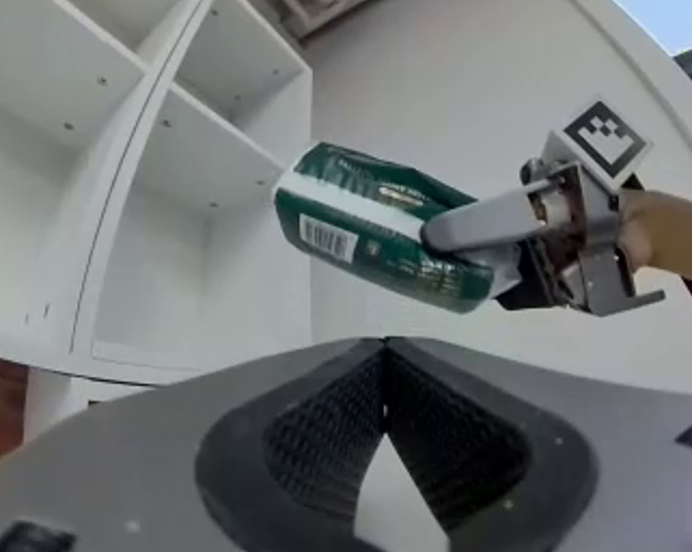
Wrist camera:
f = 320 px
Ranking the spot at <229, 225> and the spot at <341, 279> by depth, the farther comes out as the spot at <341, 279>.
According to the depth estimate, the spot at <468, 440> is 76 mm from the camera.
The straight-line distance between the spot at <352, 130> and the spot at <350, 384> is 1036 mm.
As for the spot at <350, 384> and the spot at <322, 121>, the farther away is the spot at <322, 121>.
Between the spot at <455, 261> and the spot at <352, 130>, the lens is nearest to the spot at <455, 261>.
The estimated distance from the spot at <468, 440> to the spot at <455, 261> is 155 mm.
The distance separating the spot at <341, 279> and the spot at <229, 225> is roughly 356 mm.
